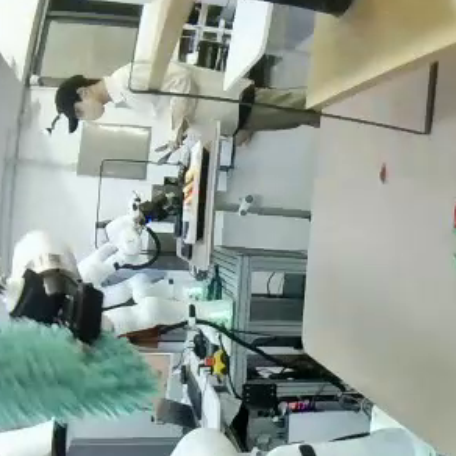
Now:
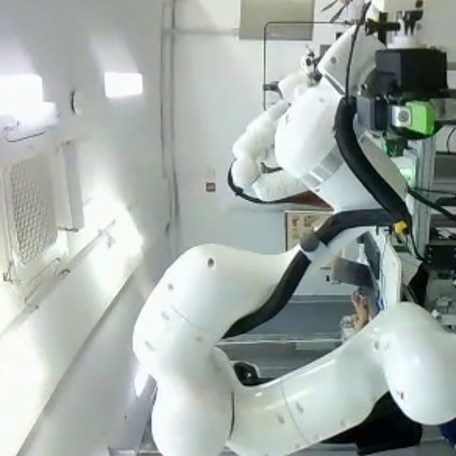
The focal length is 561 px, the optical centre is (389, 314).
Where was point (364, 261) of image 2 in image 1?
[187, 401]
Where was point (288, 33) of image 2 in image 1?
[122, 171]
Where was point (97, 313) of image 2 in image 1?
out of view
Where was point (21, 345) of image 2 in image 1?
out of view
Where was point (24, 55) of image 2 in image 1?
out of view
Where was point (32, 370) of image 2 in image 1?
out of view
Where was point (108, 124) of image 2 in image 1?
out of view
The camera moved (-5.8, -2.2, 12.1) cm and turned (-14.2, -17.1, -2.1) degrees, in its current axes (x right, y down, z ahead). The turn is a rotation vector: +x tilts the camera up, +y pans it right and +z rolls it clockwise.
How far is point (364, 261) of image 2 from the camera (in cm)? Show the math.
Match in image 1: (187, 401)
Lens distortion: too large to triangulate
Estimated depth ≈ 307.2 cm
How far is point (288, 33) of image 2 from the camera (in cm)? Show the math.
Match in image 1: (122, 171)
Lens distortion: too large to triangulate
Estimated depth ≈ 511.5 cm
